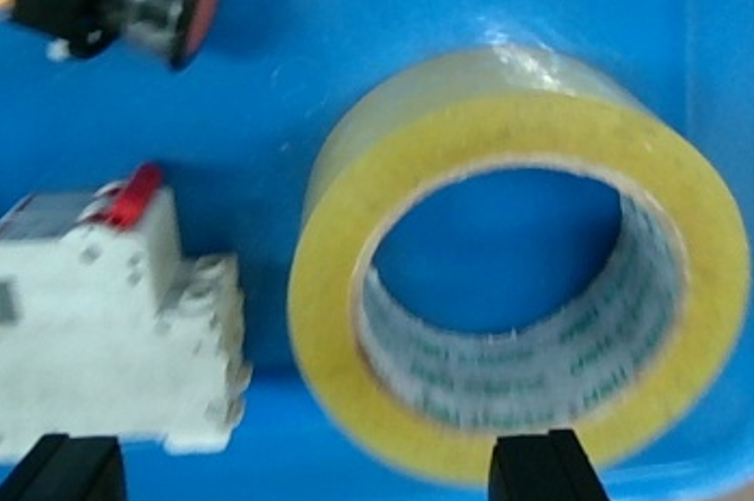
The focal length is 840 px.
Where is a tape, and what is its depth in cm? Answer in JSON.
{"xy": [610, 368], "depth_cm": 22.4}
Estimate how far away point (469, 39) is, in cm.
23.0
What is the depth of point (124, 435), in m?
0.23
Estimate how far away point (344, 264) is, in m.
0.20
